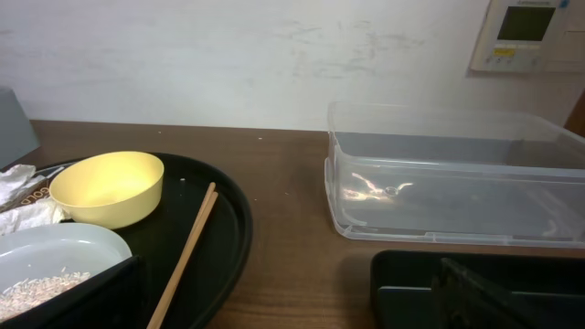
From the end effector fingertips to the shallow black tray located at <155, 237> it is 288 millimeters.
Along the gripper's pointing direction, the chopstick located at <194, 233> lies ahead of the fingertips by 188 millimeters.
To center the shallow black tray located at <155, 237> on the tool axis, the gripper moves 153 millimeters to the left and 144 millimeters down.
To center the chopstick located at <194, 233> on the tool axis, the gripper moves 105 millimeters to the left and 131 millimeters down.
